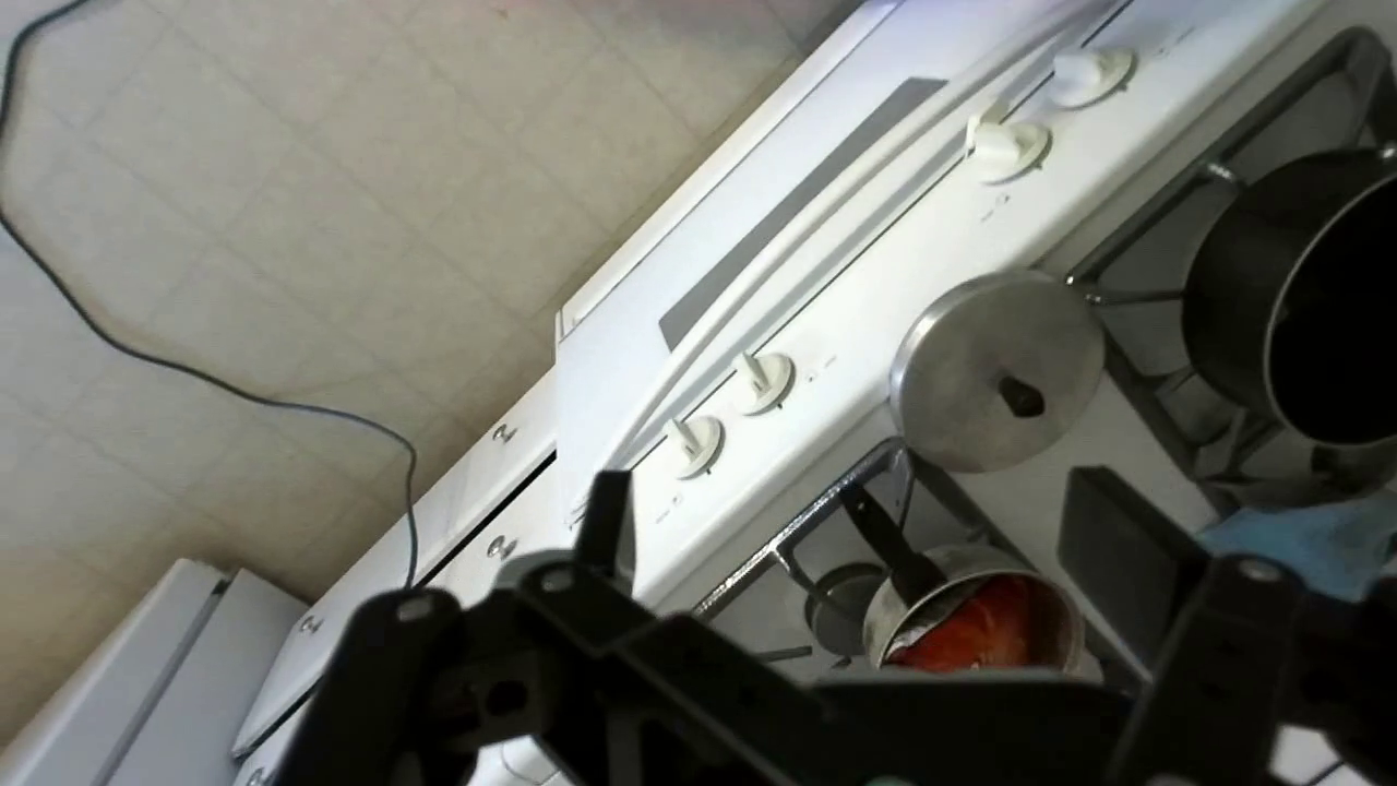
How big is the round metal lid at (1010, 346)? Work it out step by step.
Real size ≈ 15.0 cm
Opposite edges: (937, 465), (1054, 276)
Size in the image = √((1054 − 937)² + (465 − 276)²) = 222 px
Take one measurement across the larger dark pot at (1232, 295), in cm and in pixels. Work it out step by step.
Real size ≈ 16.8 cm
Opposite edges: (1289, 163), (1289, 428)
Size in the image = 428 − 163 = 265 px
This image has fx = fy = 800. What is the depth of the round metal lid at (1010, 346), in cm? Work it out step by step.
Distance from the camera = focal length × real size ÷ size in the image = 800 × 15.0 ÷ 222 = 54.1 cm
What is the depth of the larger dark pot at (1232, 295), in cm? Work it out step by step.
Distance from the camera = focal length × real size ÷ size in the image = 800 × 16.8 ÷ 265 = 50.7 cm
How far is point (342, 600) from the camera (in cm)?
142.9
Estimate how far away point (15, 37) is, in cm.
115.6
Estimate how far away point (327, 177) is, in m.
1.303
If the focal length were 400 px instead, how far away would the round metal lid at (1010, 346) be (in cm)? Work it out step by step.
Distance from the camera = focal length × real size ÷ size in the image = 400 × 15.0 ÷ 222 = 27.0 cm
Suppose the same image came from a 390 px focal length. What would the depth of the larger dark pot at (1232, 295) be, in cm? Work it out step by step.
Distance from the camera = focal length × real size ÷ size in the image = 390 × 16.8 ÷ 265 = 24.7 cm
